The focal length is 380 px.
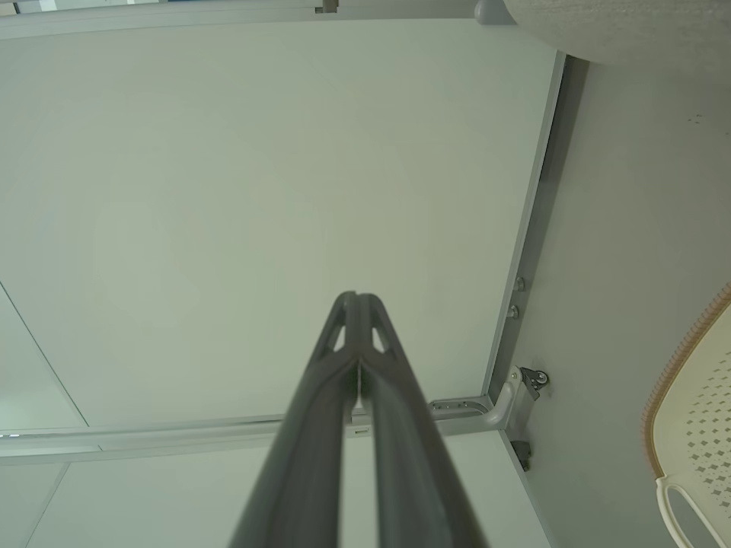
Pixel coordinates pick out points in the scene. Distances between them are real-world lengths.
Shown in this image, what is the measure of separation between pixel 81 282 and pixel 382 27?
816mm

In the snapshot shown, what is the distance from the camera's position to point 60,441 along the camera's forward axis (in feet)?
3.258

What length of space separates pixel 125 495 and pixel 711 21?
1252mm

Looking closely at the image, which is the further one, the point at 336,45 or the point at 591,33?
the point at 336,45

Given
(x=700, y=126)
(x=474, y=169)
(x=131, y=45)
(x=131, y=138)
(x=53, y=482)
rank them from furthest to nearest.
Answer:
(x=53, y=482) → (x=474, y=169) → (x=131, y=138) → (x=131, y=45) → (x=700, y=126)

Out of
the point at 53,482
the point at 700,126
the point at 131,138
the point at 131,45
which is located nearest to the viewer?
the point at 700,126

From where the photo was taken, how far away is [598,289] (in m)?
0.746

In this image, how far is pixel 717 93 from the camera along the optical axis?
0.497 metres

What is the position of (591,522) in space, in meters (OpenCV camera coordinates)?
(0.498, 0.545, 0.783)

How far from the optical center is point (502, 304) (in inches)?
38.65

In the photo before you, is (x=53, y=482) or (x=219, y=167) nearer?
(x=219, y=167)

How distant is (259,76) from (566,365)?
2.881 feet

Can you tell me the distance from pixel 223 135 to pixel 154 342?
1.837 ft

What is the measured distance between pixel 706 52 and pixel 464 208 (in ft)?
2.068

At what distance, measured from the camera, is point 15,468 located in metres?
0.931

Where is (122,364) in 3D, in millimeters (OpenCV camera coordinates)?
(-650, 242, 951)

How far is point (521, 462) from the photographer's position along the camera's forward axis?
103.6cm

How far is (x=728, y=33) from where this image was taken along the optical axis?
177mm

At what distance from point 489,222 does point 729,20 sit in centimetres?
69.2

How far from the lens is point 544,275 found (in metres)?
0.938

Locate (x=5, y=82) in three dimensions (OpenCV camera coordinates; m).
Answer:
(-0.616, -0.331, 0.605)

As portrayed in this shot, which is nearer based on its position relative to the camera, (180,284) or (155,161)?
(155,161)

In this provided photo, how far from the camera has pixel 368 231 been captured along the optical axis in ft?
2.751
